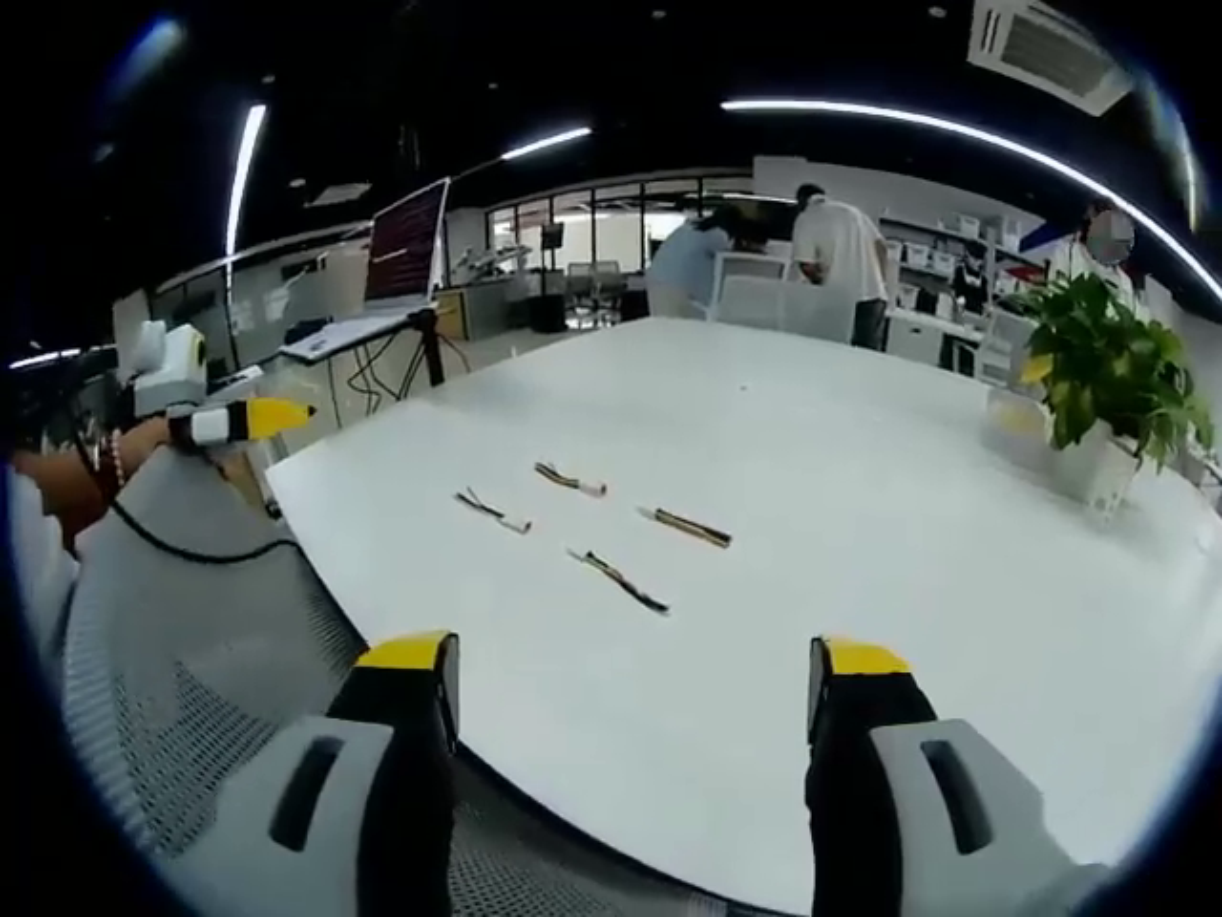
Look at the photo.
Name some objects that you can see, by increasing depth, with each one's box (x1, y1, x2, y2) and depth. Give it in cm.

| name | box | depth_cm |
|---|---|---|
| white office chair | [783, 281, 855, 344] | 105.6 |
| white office chair | [706, 275, 787, 331] | 115.5 |
| white office chair | [712, 252, 789, 304] | 199.3 |
| white office chair | [886, 315, 943, 367] | 218.0 |

